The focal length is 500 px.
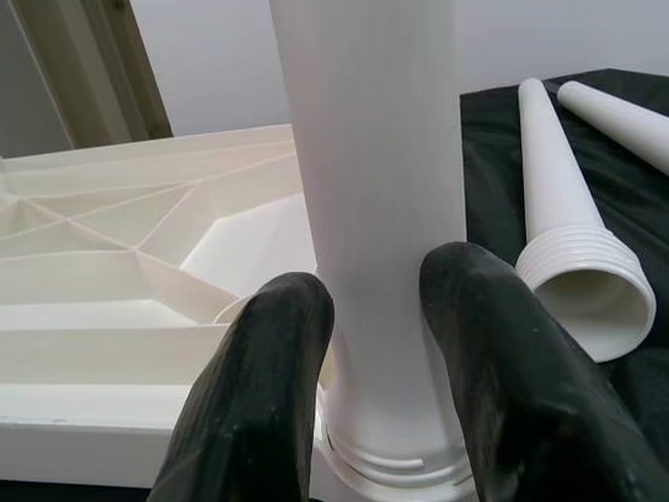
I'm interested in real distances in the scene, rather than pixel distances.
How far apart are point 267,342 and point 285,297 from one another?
1.3 centimetres

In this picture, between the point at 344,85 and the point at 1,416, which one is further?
the point at 1,416

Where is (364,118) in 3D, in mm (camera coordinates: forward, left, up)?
(91, -6, 24)

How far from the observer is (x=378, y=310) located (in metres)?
0.11

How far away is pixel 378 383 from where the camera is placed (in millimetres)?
114

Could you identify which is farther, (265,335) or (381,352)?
(381,352)

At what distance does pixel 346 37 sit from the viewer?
0.09m

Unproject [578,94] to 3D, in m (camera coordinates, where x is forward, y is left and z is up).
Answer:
(0.491, -0.243, 0.156)

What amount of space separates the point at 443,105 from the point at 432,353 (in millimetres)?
53

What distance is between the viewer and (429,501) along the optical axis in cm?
11.6

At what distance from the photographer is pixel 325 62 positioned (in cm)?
8.9

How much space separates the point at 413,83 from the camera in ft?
0.30

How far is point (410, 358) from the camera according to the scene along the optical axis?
0.361 feet

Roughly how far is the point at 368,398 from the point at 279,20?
0.273 feet

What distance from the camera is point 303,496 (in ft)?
0.23

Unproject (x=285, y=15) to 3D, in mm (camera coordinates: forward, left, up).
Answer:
(89, 9, 43)

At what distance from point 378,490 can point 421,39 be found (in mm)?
100

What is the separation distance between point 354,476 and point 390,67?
0.10 metres

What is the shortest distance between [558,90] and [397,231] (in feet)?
1.72

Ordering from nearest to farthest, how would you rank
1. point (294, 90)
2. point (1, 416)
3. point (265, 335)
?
point (265, 335) → point (294, 90) → point (1, 416)

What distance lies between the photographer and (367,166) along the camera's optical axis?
0.310ft

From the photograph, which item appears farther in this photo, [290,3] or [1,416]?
[1,416]

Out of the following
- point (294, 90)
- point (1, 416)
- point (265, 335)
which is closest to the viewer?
point (265, 335)
